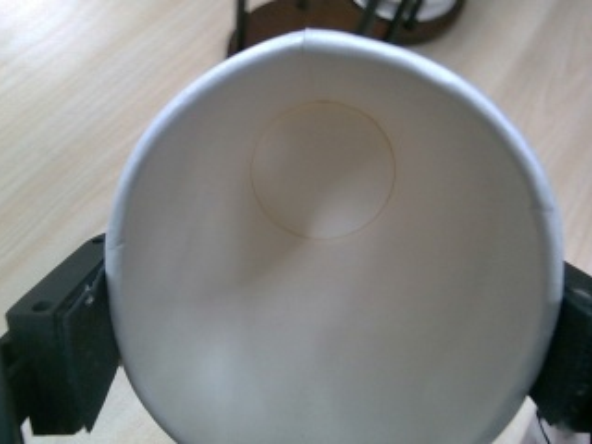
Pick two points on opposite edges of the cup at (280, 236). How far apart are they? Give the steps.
Physical span ≈ 7.8 cm
Opposite edges: (108, 236), (561, 236)
Apparent span = 561 - 108 = 453 px
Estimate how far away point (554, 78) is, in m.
0.285
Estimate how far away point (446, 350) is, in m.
0.086
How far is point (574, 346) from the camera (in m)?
0.063
